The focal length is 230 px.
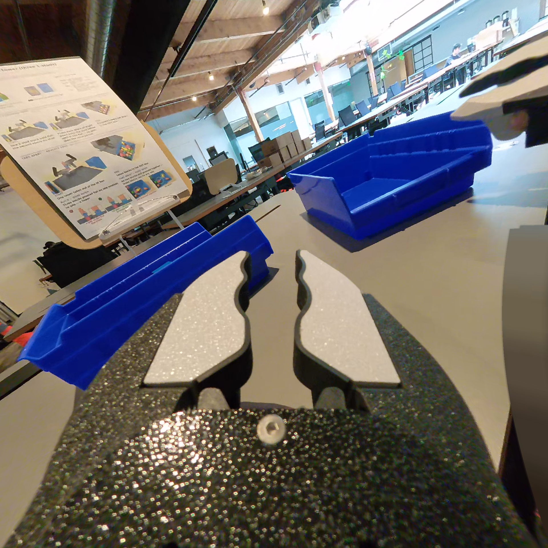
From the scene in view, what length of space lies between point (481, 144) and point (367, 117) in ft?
14.575

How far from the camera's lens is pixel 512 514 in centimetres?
4.3

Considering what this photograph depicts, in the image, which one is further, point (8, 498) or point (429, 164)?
point (429, 164)

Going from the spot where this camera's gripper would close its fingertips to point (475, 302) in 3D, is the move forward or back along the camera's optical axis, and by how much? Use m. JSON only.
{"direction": "forward", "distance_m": 0.039}

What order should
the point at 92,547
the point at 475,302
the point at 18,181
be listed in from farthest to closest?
the point at 18,181
the point at 475,302
the point at 92,547

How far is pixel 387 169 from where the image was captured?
0.513m

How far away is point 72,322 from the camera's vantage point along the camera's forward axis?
36.6 centimetres

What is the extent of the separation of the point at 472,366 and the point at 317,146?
308.9cm

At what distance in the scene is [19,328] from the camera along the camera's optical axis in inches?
51.41

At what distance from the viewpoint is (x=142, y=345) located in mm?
72

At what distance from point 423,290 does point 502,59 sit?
0.273 metres

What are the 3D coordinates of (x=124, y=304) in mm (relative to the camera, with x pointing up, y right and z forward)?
(-33, -161, 248)

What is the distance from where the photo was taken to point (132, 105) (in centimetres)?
390.2

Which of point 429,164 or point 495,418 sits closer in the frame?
point 495,418

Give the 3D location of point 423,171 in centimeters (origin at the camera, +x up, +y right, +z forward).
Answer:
(18.7, 27.2, 41.8)

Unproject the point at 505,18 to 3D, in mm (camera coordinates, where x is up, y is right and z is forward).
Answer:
(4583, 4153, 4127)

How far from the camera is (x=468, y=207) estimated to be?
11.80 inches

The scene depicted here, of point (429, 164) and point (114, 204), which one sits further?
point (114, 204)

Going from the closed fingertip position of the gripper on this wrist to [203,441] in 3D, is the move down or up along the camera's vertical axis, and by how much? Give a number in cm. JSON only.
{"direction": "down", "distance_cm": 4.4}

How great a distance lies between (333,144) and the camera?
3.024m

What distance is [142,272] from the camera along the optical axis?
0.433 m

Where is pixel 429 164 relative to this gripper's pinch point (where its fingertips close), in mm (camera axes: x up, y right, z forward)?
(181, 271, 255)

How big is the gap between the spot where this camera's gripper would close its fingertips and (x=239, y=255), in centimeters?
2.8

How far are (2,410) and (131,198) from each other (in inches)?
18.44

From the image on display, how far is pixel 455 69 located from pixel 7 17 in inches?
272.54

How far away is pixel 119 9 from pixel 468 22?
6224 mm

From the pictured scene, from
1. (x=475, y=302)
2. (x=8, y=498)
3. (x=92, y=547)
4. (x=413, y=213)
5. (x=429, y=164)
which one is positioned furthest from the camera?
(x=429, y=164)
